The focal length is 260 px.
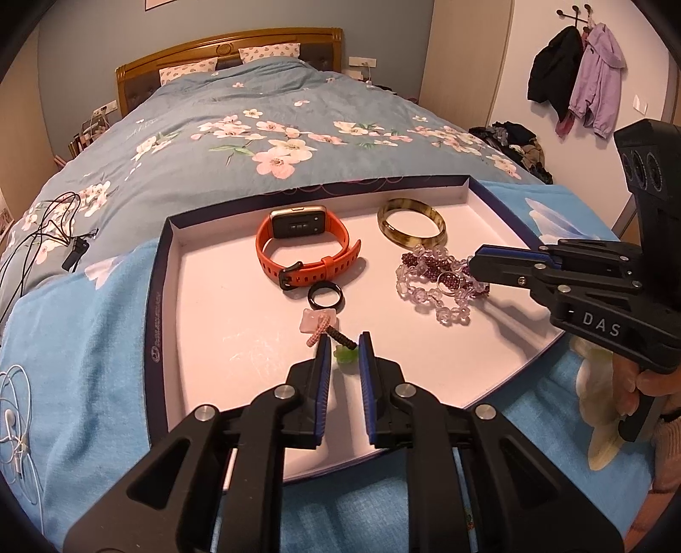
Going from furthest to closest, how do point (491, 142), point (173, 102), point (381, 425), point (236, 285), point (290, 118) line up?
point (491, 142) → point (173, 102) → point (290, 118) → point (236, 285) → point (381, 425)

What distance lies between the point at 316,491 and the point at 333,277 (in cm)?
13.1

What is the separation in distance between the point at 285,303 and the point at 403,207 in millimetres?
148

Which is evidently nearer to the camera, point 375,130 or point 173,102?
point 375,130

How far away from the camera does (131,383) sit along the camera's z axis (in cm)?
11.1

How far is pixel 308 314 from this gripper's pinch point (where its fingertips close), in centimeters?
3.4

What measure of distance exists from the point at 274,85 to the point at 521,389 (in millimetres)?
1586

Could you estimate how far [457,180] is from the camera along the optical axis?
0.250 metres

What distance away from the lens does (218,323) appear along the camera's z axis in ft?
0.489

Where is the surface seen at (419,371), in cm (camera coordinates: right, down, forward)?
(4.4, 5.6, 14.0)

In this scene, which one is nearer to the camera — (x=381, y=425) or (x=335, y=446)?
(x=381, y=425)

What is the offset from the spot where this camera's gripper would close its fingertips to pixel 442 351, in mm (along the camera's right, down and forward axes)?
(61, 13, 18)

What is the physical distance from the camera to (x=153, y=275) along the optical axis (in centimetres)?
13.2

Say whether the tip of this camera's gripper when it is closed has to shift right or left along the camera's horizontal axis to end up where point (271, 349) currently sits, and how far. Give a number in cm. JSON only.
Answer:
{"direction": "left", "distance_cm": 4.1}

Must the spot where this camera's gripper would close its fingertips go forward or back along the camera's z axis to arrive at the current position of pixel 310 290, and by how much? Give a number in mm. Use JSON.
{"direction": "forward", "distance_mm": 37}

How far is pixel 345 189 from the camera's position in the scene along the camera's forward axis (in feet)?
0.704

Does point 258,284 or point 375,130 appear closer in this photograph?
point 258,284

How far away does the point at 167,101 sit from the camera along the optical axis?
0.956 m

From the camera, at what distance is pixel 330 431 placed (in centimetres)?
11.5

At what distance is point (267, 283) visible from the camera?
172mm

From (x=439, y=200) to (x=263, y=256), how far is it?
18.8cm

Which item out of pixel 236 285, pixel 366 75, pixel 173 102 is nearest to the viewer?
pixel 236 285

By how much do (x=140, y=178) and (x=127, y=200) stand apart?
6.8cm

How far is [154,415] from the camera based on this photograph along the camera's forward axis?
0.083 metres

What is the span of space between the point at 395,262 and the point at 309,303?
0.238 ft

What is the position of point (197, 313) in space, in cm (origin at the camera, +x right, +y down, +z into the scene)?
(-9.6, 2.6, 15.2)

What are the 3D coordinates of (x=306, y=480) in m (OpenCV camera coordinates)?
(-0.014, 0.079, 0.077)
